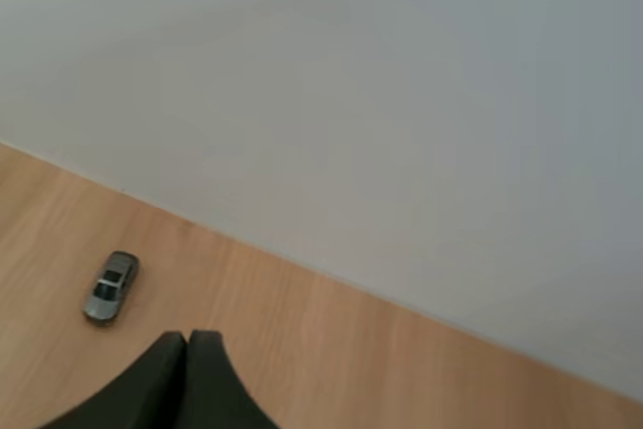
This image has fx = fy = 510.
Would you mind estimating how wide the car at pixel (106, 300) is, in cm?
2.6 centimetres
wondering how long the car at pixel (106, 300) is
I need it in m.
0.063 metres
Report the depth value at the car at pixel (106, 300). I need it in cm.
40.4 centimetres
